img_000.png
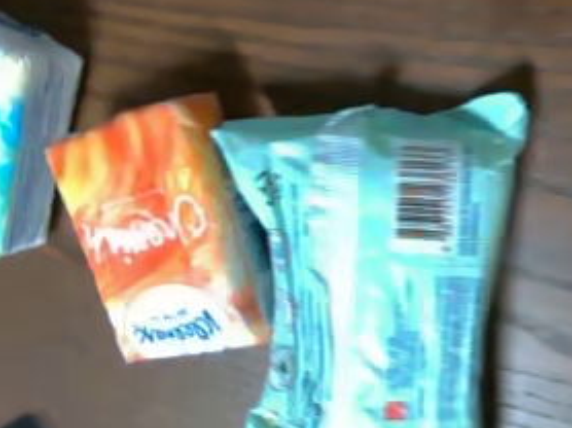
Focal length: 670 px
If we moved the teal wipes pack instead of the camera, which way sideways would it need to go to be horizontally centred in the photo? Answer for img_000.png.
Left

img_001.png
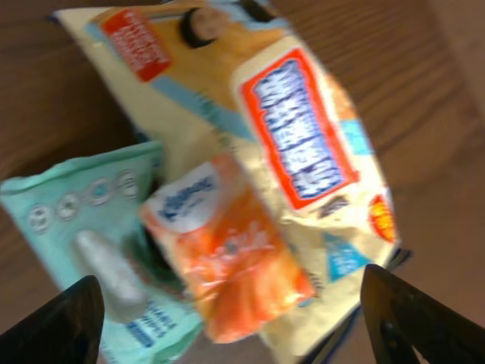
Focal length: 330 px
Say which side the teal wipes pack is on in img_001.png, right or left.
Left

